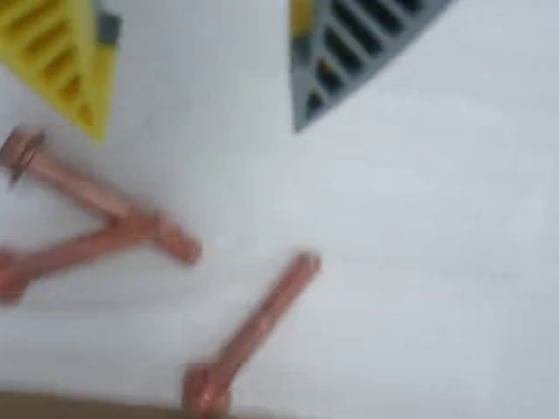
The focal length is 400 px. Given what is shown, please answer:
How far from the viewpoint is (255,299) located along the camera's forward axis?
0.177m

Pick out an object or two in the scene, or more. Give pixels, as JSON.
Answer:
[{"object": "white mat", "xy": [419, 263]}]
